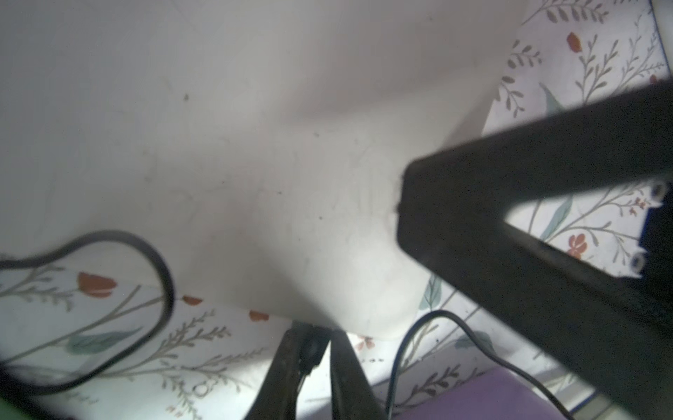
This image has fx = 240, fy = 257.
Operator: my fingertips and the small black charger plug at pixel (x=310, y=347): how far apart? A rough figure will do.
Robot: 10 millimetres
